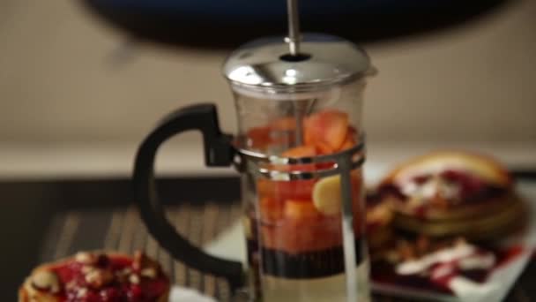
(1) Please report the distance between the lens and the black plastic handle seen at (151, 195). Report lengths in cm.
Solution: 92.0
